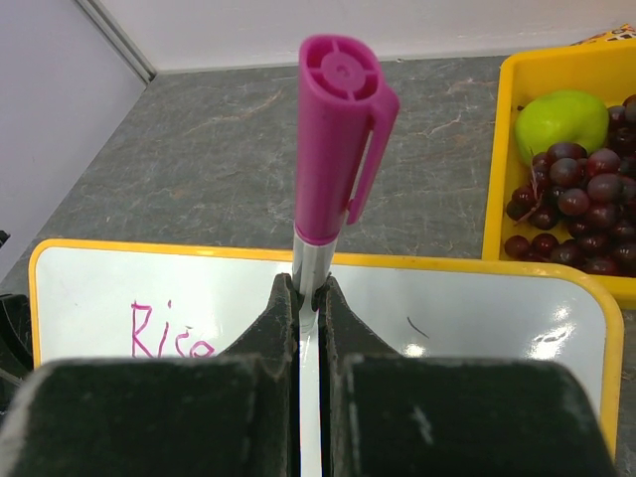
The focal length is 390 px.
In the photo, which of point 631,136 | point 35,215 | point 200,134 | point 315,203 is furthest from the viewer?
point 35,215

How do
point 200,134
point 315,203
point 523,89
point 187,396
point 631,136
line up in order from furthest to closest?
point 200,134, point 523,89, point 631,136, point 315,203, point 187,396

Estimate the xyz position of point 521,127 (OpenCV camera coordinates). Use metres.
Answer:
(0.182, -0.099, 0.343)

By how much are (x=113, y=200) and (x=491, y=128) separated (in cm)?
54.9

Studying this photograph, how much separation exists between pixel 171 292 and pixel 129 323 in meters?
0.04

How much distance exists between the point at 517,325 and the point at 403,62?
1.501 ft

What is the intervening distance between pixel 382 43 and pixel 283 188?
268 mm

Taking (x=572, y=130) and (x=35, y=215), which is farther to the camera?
(x=35, y=215)

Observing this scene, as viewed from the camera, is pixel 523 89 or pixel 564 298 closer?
pixel 564 298

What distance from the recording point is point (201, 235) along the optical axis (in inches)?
19.66

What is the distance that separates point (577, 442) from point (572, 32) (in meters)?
0.56

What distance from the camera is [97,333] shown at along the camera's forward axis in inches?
10.14

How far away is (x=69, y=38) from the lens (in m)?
0.70

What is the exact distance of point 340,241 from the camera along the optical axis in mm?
417

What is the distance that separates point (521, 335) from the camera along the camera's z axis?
0.17 metres

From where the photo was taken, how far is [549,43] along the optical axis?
0.47 meters

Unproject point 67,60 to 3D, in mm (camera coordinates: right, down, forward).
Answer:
(-453, -326, 699)

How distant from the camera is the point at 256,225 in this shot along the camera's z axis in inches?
18.65

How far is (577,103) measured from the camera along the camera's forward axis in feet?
1.05

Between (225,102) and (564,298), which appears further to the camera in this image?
(225,102)

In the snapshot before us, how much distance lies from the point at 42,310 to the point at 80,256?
57 millimetres

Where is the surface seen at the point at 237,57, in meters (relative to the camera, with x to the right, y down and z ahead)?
(-0.143, -0.327, 0.695)

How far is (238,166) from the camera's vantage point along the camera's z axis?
21.32 inches
